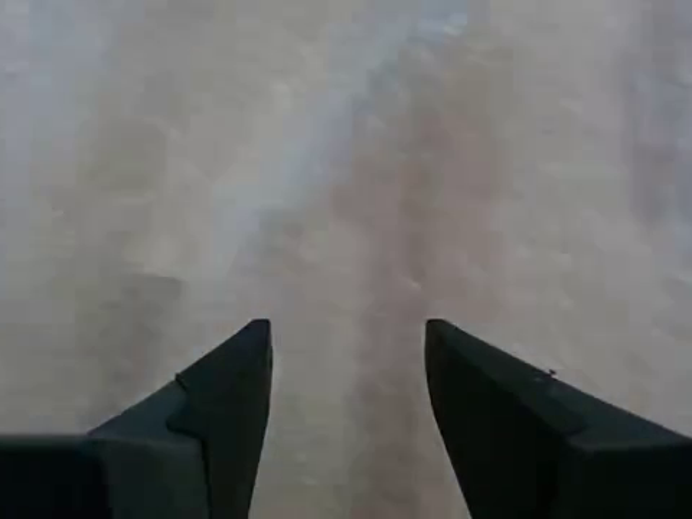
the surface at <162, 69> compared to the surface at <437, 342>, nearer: The surface at <437, 342>
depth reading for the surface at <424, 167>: 6.9 in
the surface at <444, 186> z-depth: 6.8 in
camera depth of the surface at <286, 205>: 6.7 in
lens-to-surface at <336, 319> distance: 6.1 in
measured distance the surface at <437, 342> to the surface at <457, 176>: 3.6 in
